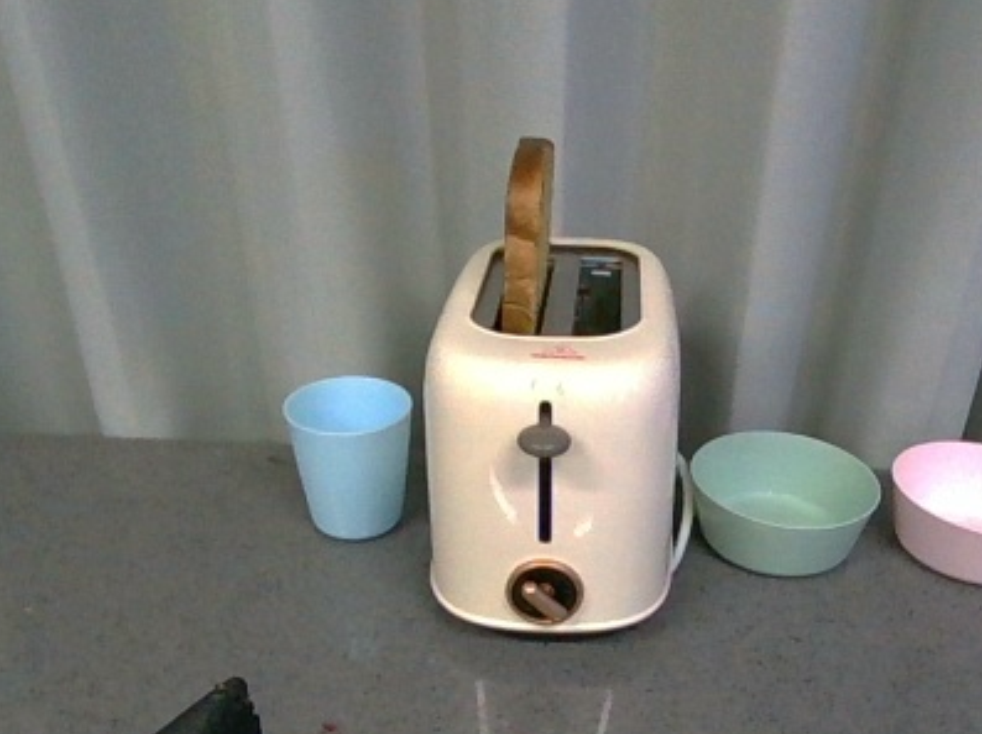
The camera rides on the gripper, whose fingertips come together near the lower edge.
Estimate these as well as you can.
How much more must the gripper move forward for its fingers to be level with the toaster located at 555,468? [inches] The toaster located at 555,468: 13.3 in.
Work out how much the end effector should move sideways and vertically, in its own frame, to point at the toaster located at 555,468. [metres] It's 0.017 m to the left and 0.149 m down in the gripper's frame.
